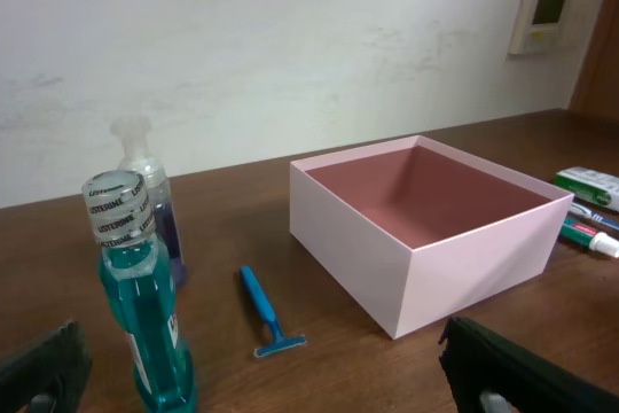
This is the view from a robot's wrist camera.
### Find which of the bottle at 136,279 and the blue handle at 261,303 is closer to the robot's fingertips.
The bottle

### Q: in the gripper's own frame, how should the end effector translate to align with the blue razor at 282,343? Give it in cm.
Right by 1.1 cm and down by 16.5 cm

### By how much should the gripper move forward to bring its tips level with the blue razor at 282,343? Give it in cm.
15.6 cm

